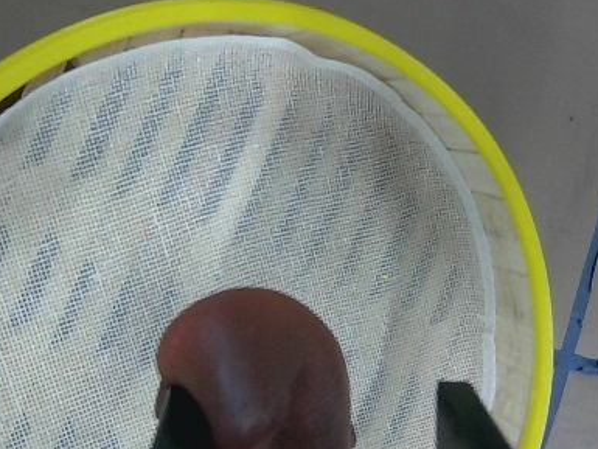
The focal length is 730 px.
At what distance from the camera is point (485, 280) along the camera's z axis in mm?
282

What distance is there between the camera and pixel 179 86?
229 mm

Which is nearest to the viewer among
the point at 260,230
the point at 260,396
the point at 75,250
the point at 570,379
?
the point at 260,396

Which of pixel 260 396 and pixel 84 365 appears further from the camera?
pixel 84 365

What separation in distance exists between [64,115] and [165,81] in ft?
0.108

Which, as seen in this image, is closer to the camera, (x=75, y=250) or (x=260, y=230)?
(x=75, y=250)

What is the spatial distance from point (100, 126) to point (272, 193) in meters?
0.065

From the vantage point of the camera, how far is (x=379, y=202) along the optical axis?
0.891 ft

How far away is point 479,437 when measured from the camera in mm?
135

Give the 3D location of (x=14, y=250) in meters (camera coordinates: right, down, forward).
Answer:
(-0.088, 0.008, 0.224)

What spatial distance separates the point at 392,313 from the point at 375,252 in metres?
0.025

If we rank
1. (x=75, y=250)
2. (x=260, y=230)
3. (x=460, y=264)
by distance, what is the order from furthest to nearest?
1. (x=460, y=264)
2. (x=260, y=230)
3. (x=75, y=250)

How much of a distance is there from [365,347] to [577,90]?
8.06 inches

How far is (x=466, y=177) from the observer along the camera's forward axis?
272 millimetres

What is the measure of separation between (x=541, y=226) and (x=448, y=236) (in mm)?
147

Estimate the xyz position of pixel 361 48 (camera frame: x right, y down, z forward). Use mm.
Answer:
(20, -57, 234)

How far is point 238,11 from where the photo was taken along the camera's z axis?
0.700 ft

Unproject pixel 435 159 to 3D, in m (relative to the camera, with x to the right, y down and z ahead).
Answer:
(0.050, -0.024, 0.269)

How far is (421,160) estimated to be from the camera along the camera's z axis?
268 millimetres

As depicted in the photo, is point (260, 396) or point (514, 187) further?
point (514, 187)

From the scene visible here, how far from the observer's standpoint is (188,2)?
0.207 meters

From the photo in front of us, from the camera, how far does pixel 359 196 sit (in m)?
0.269

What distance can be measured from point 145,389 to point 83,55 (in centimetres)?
11.3
